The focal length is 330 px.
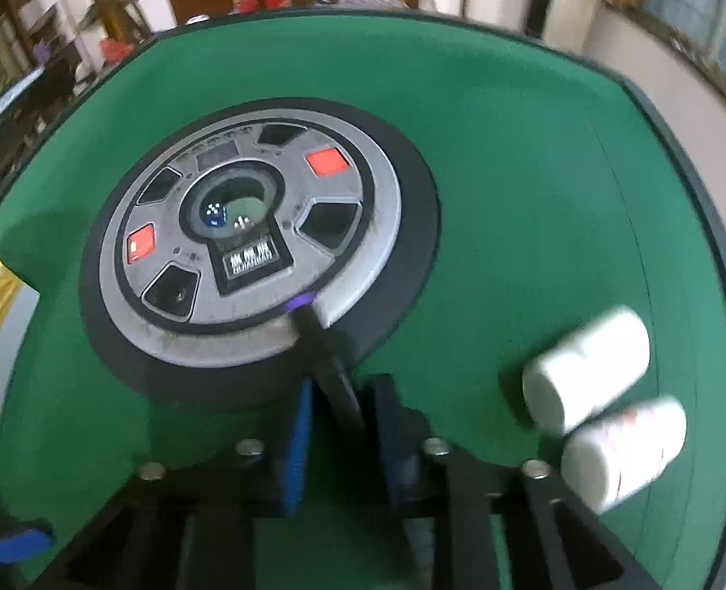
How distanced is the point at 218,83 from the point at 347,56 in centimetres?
13.2

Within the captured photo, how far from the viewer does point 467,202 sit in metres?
0.175

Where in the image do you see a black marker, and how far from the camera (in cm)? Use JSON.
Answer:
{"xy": [315, 332], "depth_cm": 13.5}

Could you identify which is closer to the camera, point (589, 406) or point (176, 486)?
point (176, 486)

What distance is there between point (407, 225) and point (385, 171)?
0.138 feet

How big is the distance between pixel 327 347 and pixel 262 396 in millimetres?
35

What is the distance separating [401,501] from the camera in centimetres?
6.7

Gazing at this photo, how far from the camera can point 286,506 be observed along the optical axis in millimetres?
62

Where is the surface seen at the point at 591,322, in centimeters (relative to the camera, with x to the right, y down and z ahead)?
(12.2, 1.4, 14.2)

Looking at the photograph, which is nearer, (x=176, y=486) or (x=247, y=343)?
(x=176, y=486)

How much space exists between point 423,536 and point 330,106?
270mm

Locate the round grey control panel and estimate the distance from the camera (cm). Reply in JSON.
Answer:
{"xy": [249, 236], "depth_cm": 16.3}

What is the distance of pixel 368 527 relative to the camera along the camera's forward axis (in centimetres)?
10.5

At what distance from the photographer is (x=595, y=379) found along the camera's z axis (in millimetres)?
100

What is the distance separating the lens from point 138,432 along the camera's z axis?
118 millimetres

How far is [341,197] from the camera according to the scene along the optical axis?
174 millimetres

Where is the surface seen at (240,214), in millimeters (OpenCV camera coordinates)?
(-68, -45, 171)

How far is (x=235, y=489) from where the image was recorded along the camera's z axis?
0.062 m

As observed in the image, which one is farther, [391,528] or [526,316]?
[526,316]
